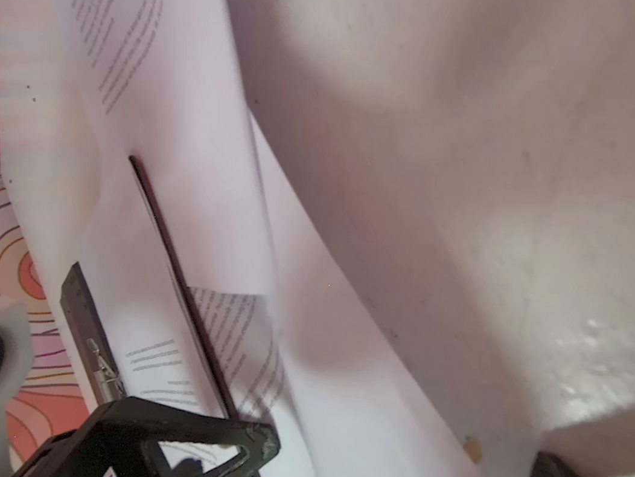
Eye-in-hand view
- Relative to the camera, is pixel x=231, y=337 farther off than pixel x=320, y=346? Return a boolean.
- true
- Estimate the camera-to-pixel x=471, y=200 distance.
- 86 millimetres
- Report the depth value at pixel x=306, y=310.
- 147 millimetres
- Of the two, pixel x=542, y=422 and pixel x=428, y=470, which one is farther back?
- pixel x=428, y=470
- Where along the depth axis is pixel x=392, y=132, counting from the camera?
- 97 millimetres
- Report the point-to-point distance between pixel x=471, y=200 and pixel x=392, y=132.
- 25 millimetres
